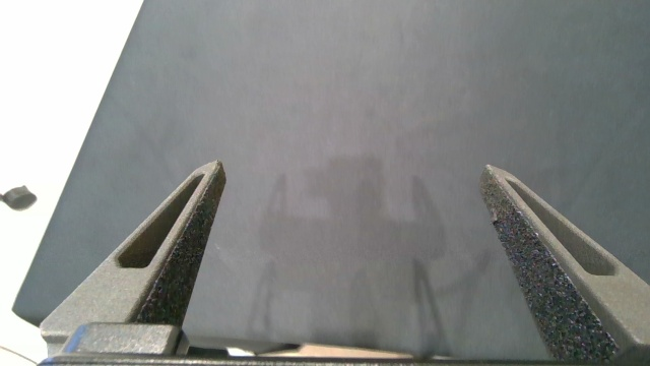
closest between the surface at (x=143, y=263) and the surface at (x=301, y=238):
The surface at (x=143, y=263)
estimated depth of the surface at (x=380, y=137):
0.271 m
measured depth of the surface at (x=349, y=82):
0.293 m
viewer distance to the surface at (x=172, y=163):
0.273 m
